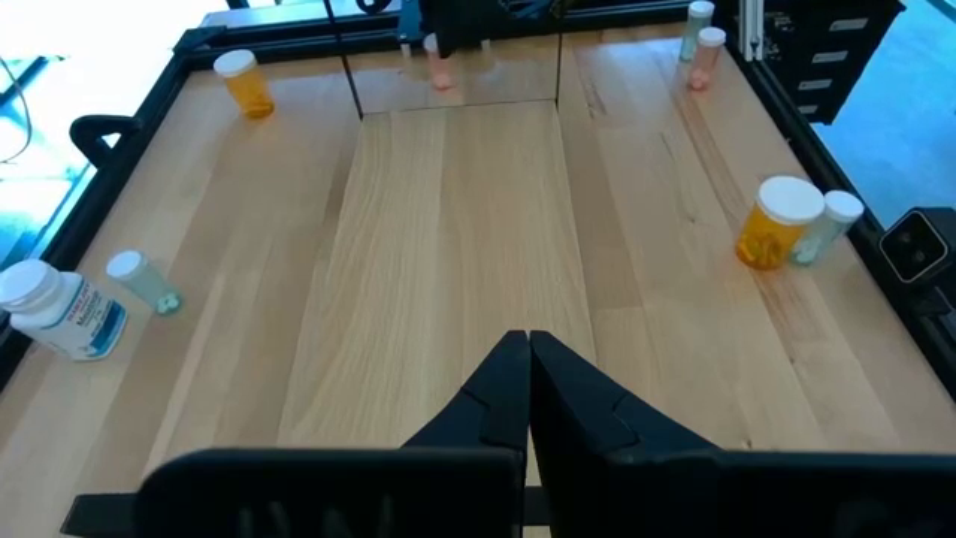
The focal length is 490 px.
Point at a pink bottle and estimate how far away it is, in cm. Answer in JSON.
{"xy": [711, 38], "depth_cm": 51.5}
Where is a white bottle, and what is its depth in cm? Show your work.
Location: (64, 314)
Endpoints: (42, 342), (75, 273)
Size in pixels = sqrt((75 - 42)**2 + (342 - 273)**2) = 76 px
True size ~ 5.7 cm
Depth = focal length * true size / size in pixels = 490 * 5.7 / 76 = 36.8 cm
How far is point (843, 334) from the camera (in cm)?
36.2
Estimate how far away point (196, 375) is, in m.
0.385
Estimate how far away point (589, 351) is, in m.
0.321
